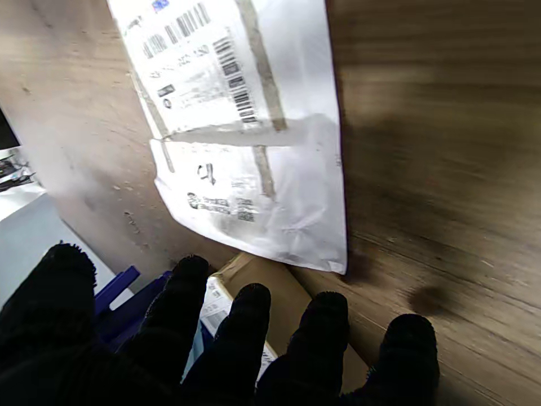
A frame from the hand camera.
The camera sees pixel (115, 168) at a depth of 34.3 cm.
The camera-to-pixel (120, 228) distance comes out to 44.2 cm.
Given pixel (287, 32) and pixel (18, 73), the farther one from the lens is pixel (18, 73).
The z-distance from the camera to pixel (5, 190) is 394.1 cm.
